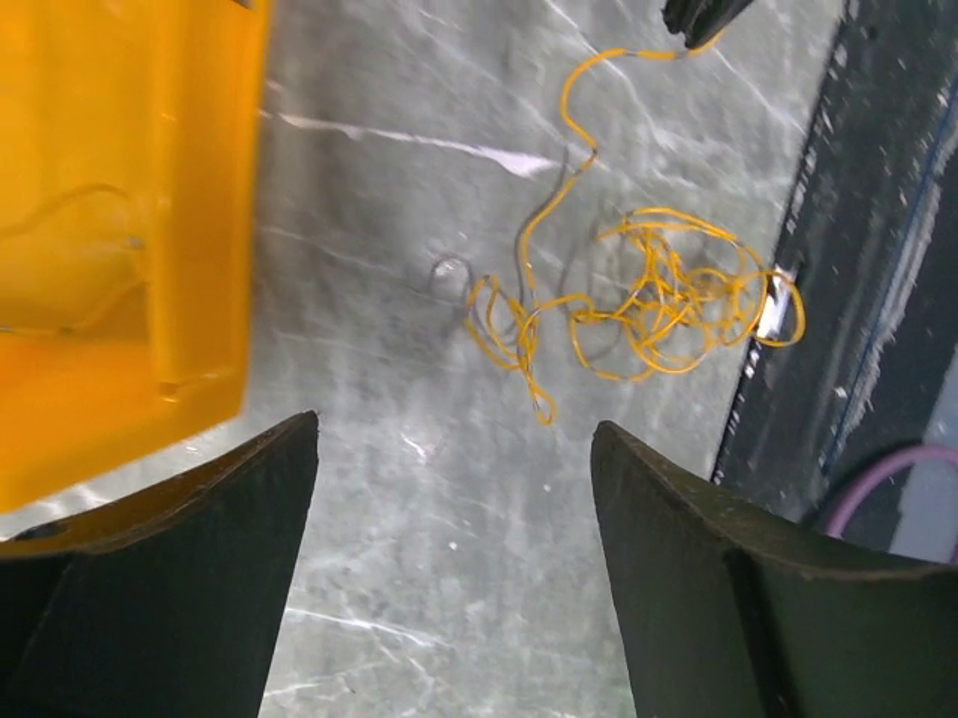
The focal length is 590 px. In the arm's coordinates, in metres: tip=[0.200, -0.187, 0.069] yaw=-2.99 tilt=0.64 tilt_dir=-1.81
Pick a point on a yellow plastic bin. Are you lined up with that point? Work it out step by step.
Yellow plastic bin: pixel (130, 96)
Where the gripper would land if lowered straight down: (414, 363)
Offset right in the image ≈ -0.077 m
Offset up in the image ≈ 0.085 m
Image right, in the arm's axes = (cos(yaw), sin(yaw)) = (cos(-2.99), sin(-2.99)) = (-0.989, -0.151)
Image up, in the arm's axes = (-sin(yaw), cos(yaw)) = (0.151, -0.989)
Move = offset right × image right + offset up × image up = -0.077 × (-0.989, -0.151) + 0.085 × (0.151, -0.989) = (0.089, -0.072) m
Target = tip + move = (0.200, -0.187) + (0.089, -0.072) = (0.289, -0.259) m
Length of the move = √(0.089² + (-0.072)²) = 0.114 m
Lined up (within 0.02 m)? 0.114 ≥ 0.02, so no
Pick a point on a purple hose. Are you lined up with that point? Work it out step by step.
Purple hose: pixel (900, 459)
Where the gripper would land if lowered straight down: (414, 363)
Offset right in the image ≈ 0.237 m
Offset up in the image ≈ -0.067 m
Image right, in the arm's axes = (cos(yaw), sin(yaw)) = (cos(-2.99), sin(-2.99)) = (-0.989, -0.151)
Image up, in the arm's axes = (-sin(yaw), cos(yaw)) = (0.151, -0.989)
Move = offset right × image right + offset up × image up = 0.237 × (-0.989, -0.151) + (-0.067) × (0.151, -0.989) = (-0.245, 0.030) m
Target = tip + move = (0.200, -0.187) + (-0.245, 0.030) = (-0.045, -0.157) m
Length of the move = √((-0.245)² + 0.030²) = 0.247 m
Lined up (within 0.02 m)? 0.247 ≥ 0.02, so no
